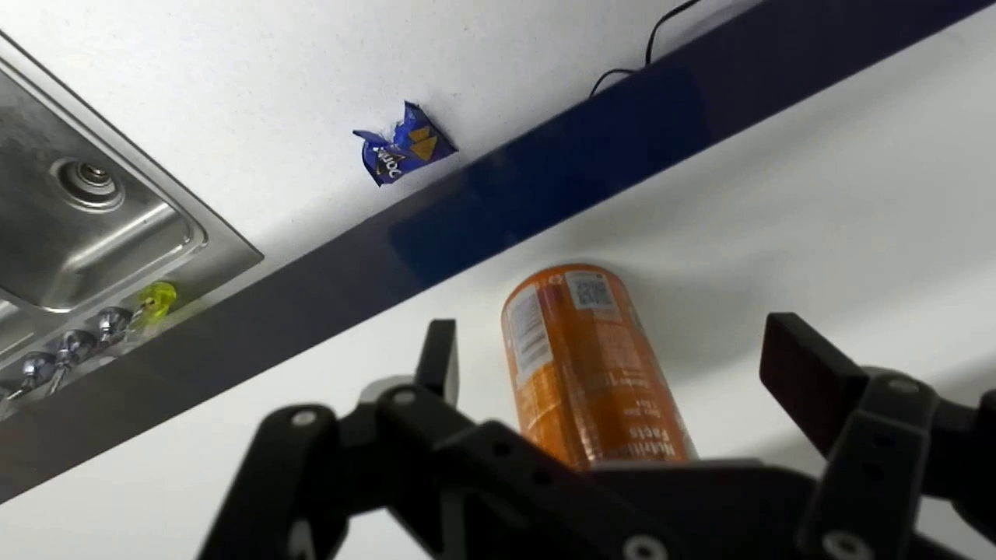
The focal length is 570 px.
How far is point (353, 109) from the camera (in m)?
0.84
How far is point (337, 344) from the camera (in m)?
0.24
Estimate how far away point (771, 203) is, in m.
0.23
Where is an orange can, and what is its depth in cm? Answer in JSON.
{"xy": [596, 407], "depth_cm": 17.8}
